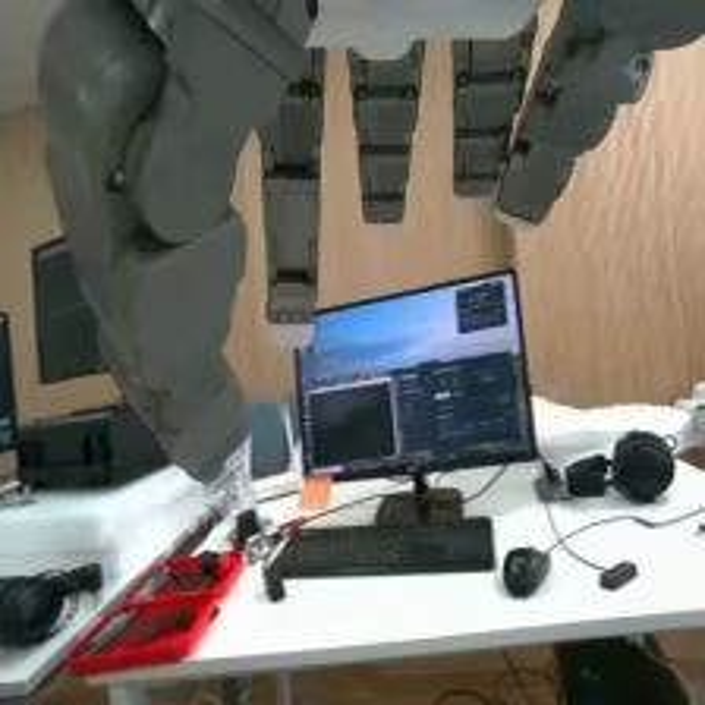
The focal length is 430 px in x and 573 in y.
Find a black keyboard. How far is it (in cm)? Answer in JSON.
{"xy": [467, 546], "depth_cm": 81.6}
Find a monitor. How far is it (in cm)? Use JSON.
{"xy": [420, 382], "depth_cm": 102.1}
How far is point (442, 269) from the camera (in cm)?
268.6
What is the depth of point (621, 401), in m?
2.370
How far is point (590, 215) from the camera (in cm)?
238.2
